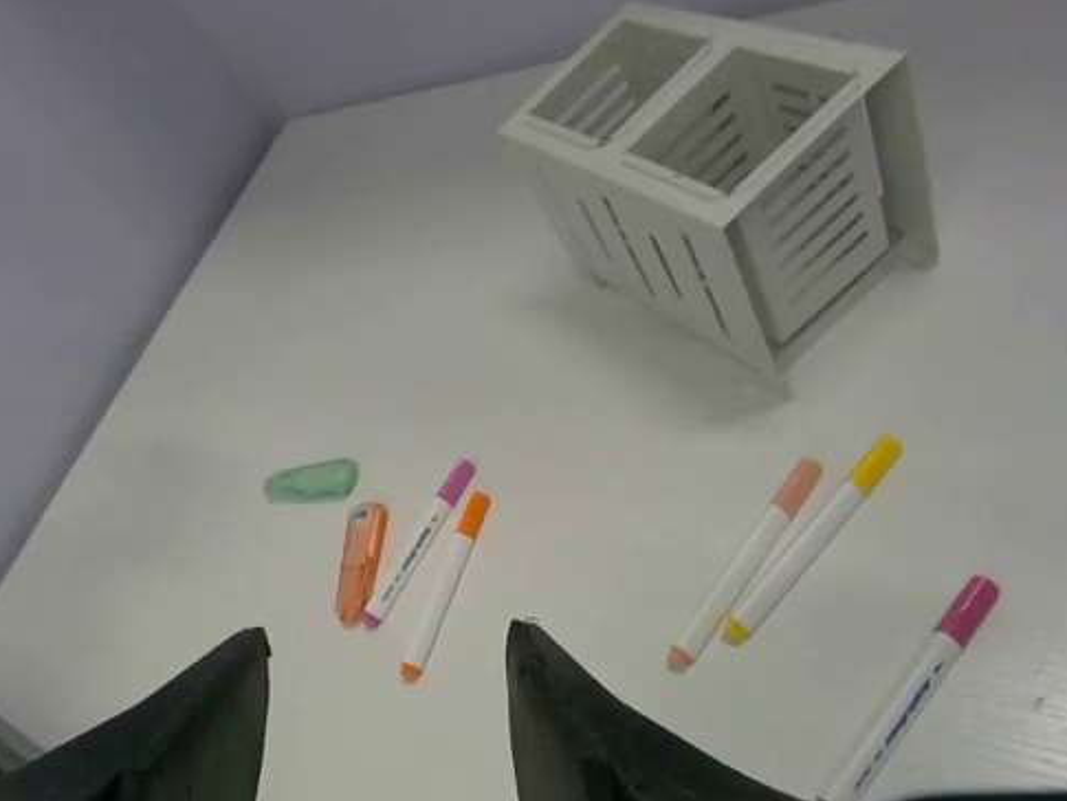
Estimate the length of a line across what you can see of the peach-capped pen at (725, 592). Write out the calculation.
Physical size ≈ 12.5 cm
Edge pixels: (673, 670), (815, 461)
Apparent size = √((815 - 673)² + (670 - 461)²) = 253 px
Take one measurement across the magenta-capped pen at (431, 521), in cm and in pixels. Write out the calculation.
Physical size ≈ 12.1 cm
Edge pixels: (368, 624), (469, 461)
Apparent size = √((469 - 368)² + (624 - 461)²) = 192 px
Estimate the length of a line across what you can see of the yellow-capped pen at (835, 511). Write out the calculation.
Physical size ≈ 12.5 cm
Edge pixels: (726, 641), (895, 441)
Apparent size = √((895 - 726)² + (641 - 441)²) = 262 px
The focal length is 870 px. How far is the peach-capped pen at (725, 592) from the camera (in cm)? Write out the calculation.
Distance from the camera = focal length × physical size / apparent size = 870 × 12.5 / 253 = 43.0 cm
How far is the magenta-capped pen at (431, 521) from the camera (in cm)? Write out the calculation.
Distance from the camera = focal length × physical size / apparent size = 870 × 12.1 / 192 = 54.8 cm
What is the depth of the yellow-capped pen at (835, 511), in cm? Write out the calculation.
Distance from the camera = focal length × physical size / apparent size = 870 × 12.5 / 262 = 41.5 cm
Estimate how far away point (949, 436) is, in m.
0.401
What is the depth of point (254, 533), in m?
0.653
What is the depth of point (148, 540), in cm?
73.0
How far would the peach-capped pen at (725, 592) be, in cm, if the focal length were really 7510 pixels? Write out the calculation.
Distance from the camera = focal length × physical size / apparent size = 7510 × 12.5 / 253 = 371.0 cm
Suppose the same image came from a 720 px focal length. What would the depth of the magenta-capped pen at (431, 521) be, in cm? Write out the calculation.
Distance from the camera = focal length × physical size / apparent size = 720 × 12.1 / 192 = 45.4 cm
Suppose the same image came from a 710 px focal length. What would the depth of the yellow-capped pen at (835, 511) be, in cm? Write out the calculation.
Distance from the camera = focal length × physical size / apparent size = 710 × 12.5 / 262 = 33.9 cm
